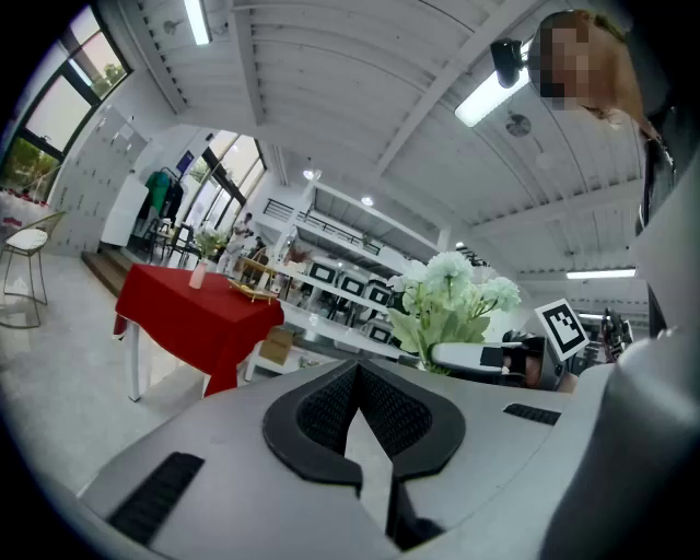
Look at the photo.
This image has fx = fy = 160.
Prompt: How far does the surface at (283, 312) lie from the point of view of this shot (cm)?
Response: That's 130.4 centimetres.

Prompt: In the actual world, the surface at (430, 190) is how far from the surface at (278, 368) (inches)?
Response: They're about 114.3 inches apart.

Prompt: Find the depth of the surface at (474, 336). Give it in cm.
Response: Somewhere near 15.4 centimetres.

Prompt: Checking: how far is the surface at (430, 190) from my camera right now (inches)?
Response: 84.9 inches, roughly.

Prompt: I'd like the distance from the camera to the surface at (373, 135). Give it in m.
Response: 1.641 metres from the camera.

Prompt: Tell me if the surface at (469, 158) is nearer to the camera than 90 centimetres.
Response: no

